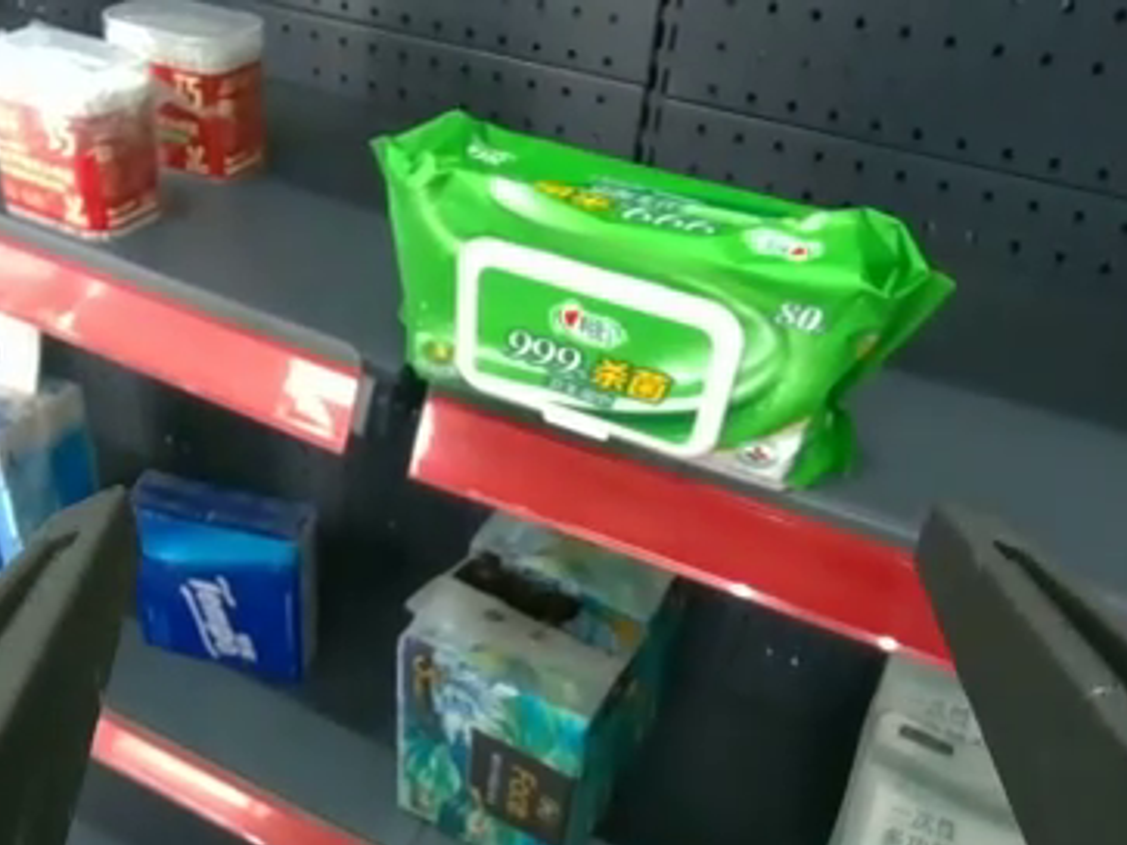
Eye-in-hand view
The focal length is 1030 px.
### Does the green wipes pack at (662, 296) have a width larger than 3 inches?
yes

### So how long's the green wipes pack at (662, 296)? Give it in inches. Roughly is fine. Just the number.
8

